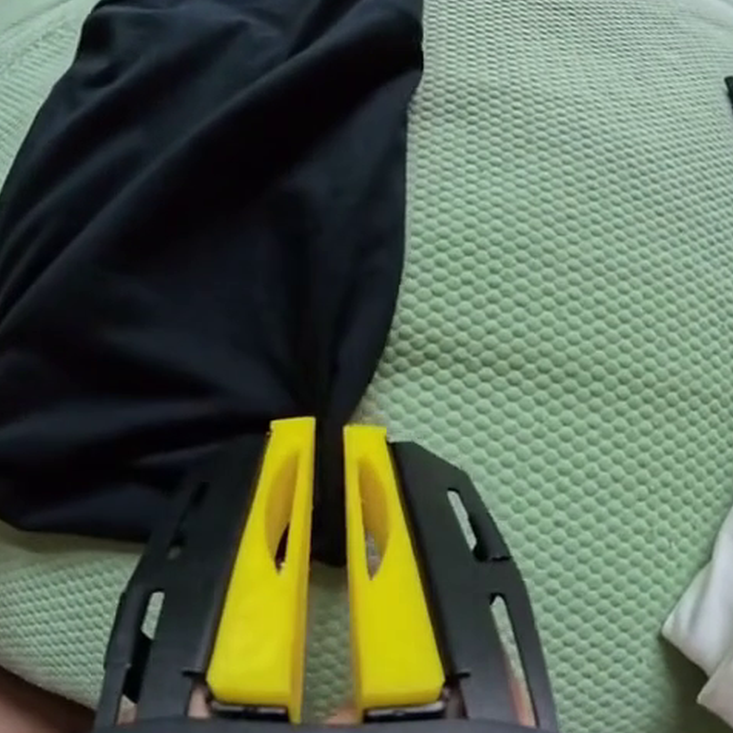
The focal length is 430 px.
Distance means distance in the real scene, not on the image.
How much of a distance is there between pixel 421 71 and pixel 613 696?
0.33 m

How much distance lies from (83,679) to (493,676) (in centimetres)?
22.5

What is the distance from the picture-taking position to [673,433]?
0.542ft

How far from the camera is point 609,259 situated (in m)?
0.19

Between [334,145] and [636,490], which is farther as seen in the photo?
[334,145]

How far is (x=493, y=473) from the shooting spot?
165mm

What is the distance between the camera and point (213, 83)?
210mm

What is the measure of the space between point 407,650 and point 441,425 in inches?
4.57

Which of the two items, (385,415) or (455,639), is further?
(385,415)

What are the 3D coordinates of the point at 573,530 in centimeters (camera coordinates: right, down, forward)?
(8.7, 6.4, 15.7)

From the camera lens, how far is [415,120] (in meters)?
0.21

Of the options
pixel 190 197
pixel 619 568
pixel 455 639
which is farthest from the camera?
pixel 190 197

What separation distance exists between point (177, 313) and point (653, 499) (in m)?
0.23

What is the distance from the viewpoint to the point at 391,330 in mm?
182

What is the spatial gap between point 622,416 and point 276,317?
0.16 meters

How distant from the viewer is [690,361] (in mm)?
173

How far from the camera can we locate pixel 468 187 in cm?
20.0

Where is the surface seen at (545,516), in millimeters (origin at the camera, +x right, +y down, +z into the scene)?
(74, 58, 159)

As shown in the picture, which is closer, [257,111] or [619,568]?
[619,568]

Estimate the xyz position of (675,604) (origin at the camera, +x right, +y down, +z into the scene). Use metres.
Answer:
(0.140, 0.098, 0.143)

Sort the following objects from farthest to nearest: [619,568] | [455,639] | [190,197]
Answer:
[190,197]
[619,568]
[455,639]

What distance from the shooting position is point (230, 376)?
0.18 metres

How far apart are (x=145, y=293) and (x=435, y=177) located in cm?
14.6
